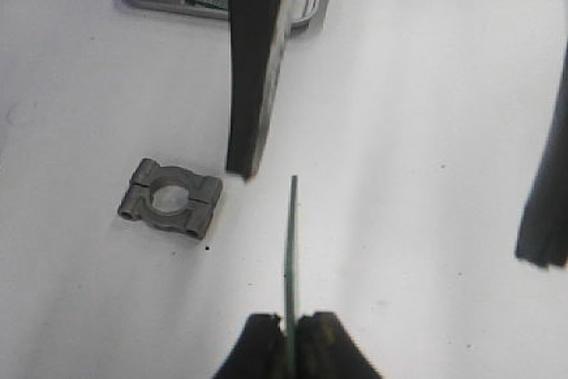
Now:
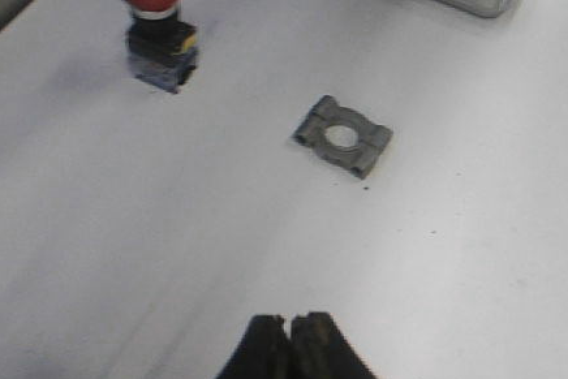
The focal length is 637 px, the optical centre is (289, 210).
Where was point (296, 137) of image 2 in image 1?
[121, 214]
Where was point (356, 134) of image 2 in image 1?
[186, 191]
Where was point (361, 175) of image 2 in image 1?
[198, 235]
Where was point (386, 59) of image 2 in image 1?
[202, 100]
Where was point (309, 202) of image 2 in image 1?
[149, 281]
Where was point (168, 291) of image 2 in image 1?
out of view
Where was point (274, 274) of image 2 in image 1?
[124, 374]
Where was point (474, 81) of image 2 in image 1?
[297, 100]
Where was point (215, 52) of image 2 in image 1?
[17, 142]
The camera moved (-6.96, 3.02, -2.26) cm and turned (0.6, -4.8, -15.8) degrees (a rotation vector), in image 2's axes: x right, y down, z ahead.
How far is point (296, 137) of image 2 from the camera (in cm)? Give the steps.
Match in image 1: (121, 214)
Lens distortion: small
Corrected for the turn = (121, 214) rotated by (-0.6, 4.8, 15.8) degrees = (181, 183)
Disparity in x = 181 - 296 = -115 px
Pixels from centre = 181 - 289 = -108 px
Depth = (focal length · move right - pixels from centre · move ahead) / disparity = (637 · (-6.96) - (-108) · (-2.26)) / (-115) = (-4433.52 - 244.08) / (-115) = -4677.6 / (-115) = 40.7 cm
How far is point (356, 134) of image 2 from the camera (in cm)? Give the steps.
Match in image 1: (186, 191)
Lens distortion: small
Corrected for the turn = (186, 191) rotated by (-0.6, 4.8, 15.8) degrees = (248, 178)
Disparity in x = 248 - 356 = -108 px
Pixels from centre = 248 - 289 = -41 px
Depth = (focal length · move right - pixels from centre · move ahead) / disparity = (637 · (-6.96) - (-41) · (-2.26)) / (-108) = (-4433.52 - 92.66) / (-108) = -4526.18 / (-108) = 41.9 cm
